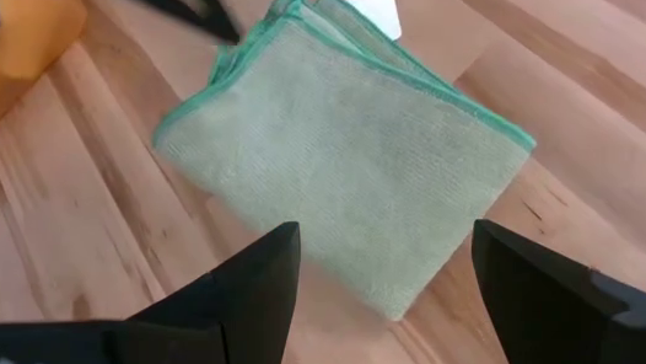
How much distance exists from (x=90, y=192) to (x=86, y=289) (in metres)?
0.07

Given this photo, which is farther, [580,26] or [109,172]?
[109,172]

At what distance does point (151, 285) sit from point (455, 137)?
22.5 centimetres

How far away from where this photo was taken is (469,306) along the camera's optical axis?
0.660 feet

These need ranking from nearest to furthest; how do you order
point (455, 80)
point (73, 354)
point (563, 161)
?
point (73, 354), point (563, 161), point (455, 80)

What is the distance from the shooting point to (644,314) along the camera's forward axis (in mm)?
55

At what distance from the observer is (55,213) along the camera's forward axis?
0.34 metres

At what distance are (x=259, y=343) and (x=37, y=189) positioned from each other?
1.193 feet

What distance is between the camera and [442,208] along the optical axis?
0.21 meters

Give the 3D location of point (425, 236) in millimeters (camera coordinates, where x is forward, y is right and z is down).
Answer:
(213, 56, 29)

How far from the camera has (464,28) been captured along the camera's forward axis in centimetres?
23.3

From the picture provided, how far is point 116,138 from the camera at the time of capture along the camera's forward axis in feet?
1.08

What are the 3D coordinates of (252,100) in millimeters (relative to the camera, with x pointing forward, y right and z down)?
(267, -46, -54)

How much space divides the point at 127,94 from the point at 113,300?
0.16 metres

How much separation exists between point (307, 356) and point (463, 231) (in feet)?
0.37

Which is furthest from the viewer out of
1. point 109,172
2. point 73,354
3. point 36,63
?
point 36,63

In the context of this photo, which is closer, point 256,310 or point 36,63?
point 256,310

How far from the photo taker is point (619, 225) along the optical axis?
182 mm

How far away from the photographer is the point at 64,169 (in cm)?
34.7

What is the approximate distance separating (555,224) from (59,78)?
419 millimetres

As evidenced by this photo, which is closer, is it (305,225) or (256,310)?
(256,310)

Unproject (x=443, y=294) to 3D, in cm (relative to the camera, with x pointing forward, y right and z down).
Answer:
(20.8, 6.4, 5.9)

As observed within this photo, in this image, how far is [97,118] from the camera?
0.34 meters
